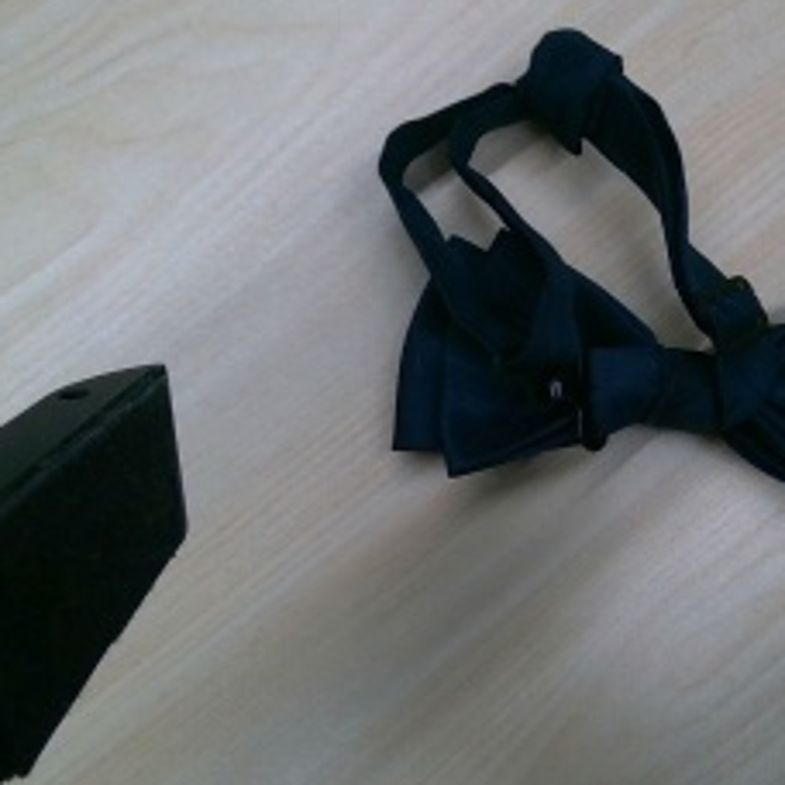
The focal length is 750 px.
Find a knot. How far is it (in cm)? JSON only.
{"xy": [573, 63], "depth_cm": 14.9}
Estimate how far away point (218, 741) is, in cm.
15.2
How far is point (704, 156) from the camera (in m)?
0.173
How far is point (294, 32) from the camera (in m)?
0.172
